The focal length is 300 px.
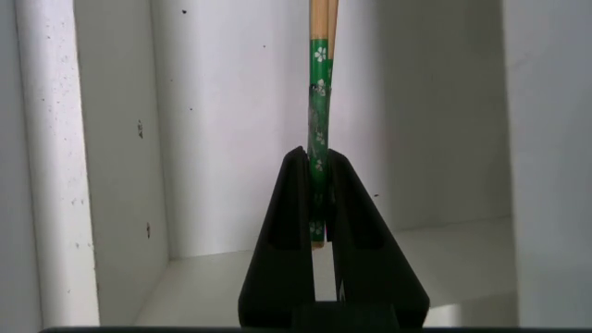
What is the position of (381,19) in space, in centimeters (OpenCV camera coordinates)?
(6.7, -11.2, 23.0)

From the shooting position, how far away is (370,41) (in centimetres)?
23.0

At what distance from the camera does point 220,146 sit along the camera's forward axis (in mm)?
235

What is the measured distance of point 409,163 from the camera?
0.788ft

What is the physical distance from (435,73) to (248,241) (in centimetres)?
20.0

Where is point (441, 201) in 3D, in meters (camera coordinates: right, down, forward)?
(0.121, 0.028, 0.246)

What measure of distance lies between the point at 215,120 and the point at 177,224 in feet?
0.282

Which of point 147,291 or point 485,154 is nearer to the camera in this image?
point 147,291

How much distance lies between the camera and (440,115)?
0.242 m

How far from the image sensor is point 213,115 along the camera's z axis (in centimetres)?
23.4

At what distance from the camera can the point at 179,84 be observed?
0.761 feet

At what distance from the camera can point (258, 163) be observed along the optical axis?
231mm

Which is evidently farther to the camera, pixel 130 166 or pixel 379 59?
pixel 379 59

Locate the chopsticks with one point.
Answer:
[322,83]

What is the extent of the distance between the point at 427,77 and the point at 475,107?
49 mm

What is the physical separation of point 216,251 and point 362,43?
19.6 cm

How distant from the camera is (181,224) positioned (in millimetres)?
235
